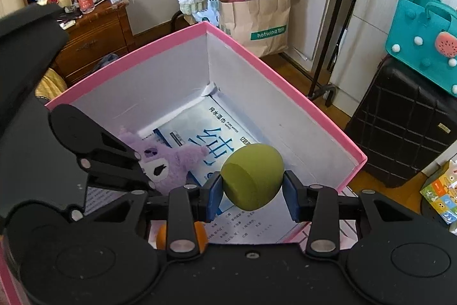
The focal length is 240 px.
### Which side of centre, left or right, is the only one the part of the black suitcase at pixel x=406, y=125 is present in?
Right.

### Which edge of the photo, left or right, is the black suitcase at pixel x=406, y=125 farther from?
Left.

